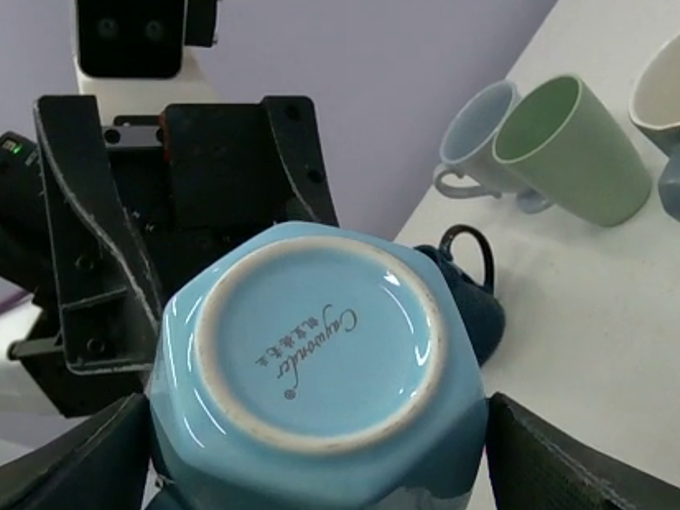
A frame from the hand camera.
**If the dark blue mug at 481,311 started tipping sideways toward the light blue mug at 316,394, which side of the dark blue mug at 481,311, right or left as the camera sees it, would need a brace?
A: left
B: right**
A

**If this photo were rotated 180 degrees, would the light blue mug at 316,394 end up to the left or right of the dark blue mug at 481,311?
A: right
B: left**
A

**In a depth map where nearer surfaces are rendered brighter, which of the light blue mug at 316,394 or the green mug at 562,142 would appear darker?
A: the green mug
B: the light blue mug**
A

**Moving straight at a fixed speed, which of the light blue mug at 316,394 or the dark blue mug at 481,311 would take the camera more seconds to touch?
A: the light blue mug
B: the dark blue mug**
B

